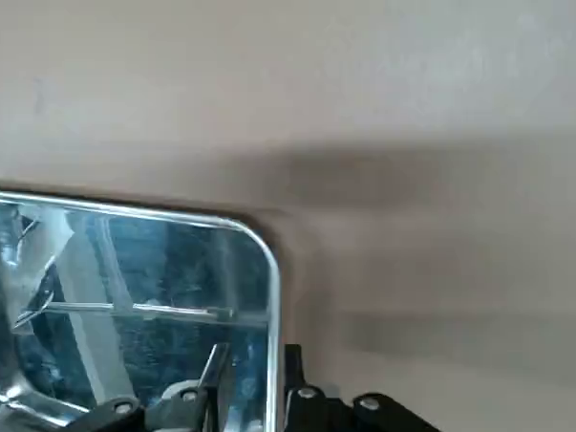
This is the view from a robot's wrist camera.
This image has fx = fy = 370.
Is the shallow square shiny steel tray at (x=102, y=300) to the gripper's left or to its right?
It's left for the shallow square shiny steel tray.
How far must I push the gripper forward so the fingertips line up with the shallow square shiny steel tray (inches)?
3.1 in or so.
